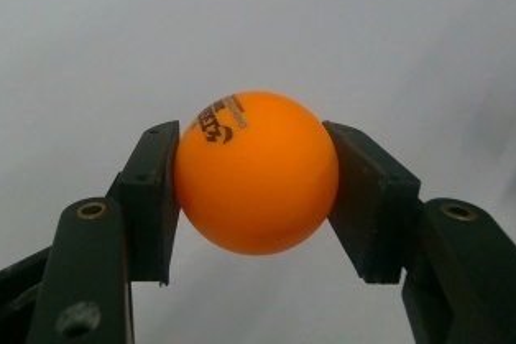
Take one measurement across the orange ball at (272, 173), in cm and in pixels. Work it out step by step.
Physical size ≈ 4.0 cm
Edge pixels: (175, 173), (337, 173)
Size in the image = 337 - 175 = 162 px
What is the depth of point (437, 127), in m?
0.240
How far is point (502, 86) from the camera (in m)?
0.266
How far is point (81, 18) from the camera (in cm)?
22.7
